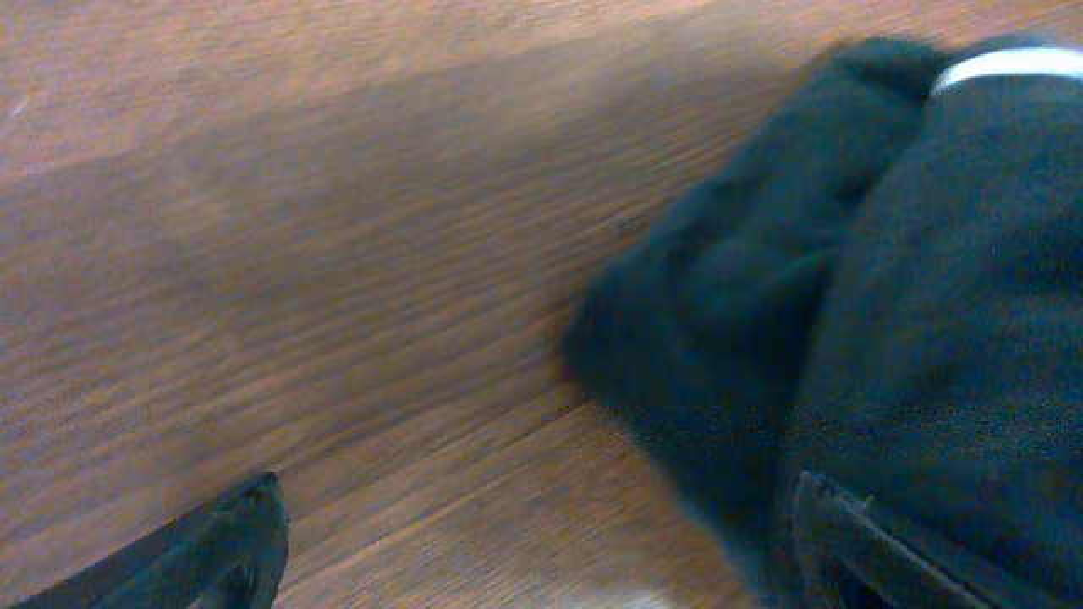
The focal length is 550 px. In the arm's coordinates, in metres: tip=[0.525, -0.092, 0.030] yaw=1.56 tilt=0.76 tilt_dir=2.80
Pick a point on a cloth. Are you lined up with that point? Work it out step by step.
Cloth: pixel (830, 329)
Going straight down, the gripper lands at: (488, 484)
Error right in the picture ≈ 0.059 m
Error up in the picture ≈ 0.033 m
Picture right, in the arm's axes = (cos(yaw), sin(yaw)) = (cos(1.56), sin(1.56)) = (0.011, 1.000)
Picture up, in the arm's axes = (-sin(yaw), cos(yaw)) = (-1.000, 0.011)
Move = error right × picture right + error up × picture up = 0.059 × (0.011, 1.000) + 0.033 × (-1.000, 0.011) = (-0.032, 0.059) m
New position = tip + move = (0.525, -0.092) + (-0.032, 0.059) = (0.493, -0.033) m
Length of the move = √((-0.032)² + 0.059²) = 0.067 m
Lined up (within 0.02 m)? 0.067 ≥ 0.02, so no
